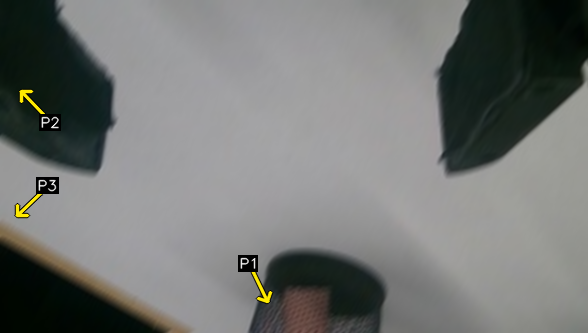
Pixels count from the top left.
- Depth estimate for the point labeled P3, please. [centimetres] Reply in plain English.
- The distance between the lens and the point labeled P3 is 33.8cm.
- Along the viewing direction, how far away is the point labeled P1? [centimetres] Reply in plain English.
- The photo places the point labeled P1 at a depth of 26.7cm.
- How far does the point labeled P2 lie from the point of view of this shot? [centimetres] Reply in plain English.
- The point labeled P2 appears at a camera distance of 7.4cm.
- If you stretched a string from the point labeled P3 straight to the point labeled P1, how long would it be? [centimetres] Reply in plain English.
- A string stretched from the point labeled P3 to the point labeled P1 would measure 21.1cm.
